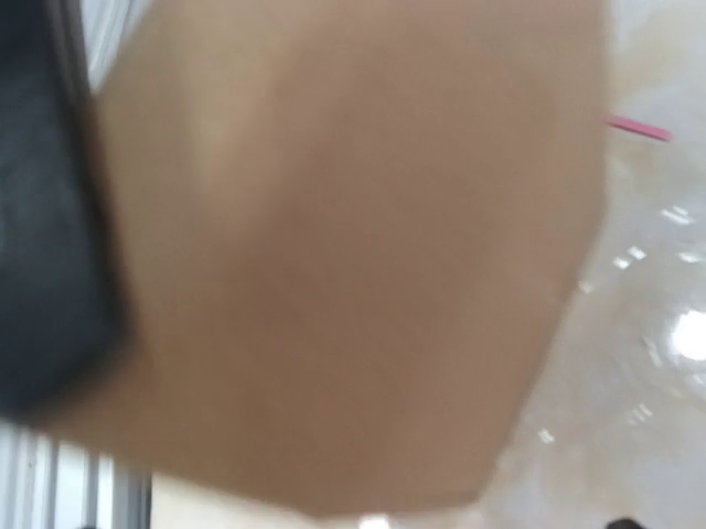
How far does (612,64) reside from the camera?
194 millimetres

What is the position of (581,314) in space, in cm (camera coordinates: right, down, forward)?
(7.4, 1.6, 17.1)

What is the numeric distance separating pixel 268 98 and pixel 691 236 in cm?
15.5

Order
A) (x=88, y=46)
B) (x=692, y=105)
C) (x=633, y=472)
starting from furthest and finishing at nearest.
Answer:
(x=88, y=46) > (x=692, y=105) > (x=633, y=472)

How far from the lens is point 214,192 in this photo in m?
0.061

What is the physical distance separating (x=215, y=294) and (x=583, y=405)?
5.46 inches

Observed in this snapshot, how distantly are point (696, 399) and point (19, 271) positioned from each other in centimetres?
17.1

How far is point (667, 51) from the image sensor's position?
0.186 metres

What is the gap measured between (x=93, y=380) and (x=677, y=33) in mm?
225

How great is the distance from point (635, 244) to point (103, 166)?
0.540ft

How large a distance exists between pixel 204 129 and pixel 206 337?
0.023 metres

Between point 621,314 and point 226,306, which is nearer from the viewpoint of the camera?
point 226,306

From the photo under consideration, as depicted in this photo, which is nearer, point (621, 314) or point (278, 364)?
point (278, 364)

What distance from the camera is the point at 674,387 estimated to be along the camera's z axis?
0.151 meters

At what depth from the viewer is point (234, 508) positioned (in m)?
0.199

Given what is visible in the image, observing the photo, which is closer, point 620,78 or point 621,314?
point 621,314

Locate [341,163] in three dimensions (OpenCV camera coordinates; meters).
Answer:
(-0.001, -0.012, 0.067)

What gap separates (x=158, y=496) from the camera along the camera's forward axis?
0.215 meters

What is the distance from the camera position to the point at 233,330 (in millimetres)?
61

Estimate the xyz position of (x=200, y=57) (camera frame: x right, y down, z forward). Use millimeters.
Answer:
(-17, -23, 60)

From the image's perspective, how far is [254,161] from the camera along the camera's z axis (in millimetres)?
62

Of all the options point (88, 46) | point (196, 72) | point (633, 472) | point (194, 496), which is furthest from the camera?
point (88, 46)

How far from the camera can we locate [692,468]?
0.464ft
